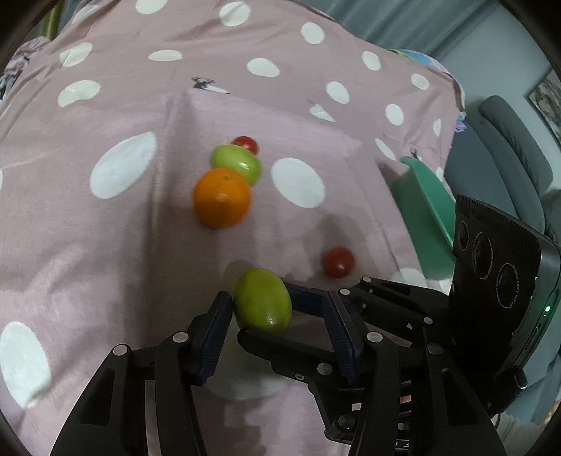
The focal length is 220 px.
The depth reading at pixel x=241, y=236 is 7 inches.
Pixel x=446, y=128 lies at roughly 20 inches from the camera.
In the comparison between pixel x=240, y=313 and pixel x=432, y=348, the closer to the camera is pixel x=432, y=348.
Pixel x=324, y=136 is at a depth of 11 inches.
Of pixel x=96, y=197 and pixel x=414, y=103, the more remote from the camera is pixel x=414, y=103.
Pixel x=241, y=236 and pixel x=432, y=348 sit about 6 inches from each other.
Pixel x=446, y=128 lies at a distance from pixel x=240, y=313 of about 33 inches.
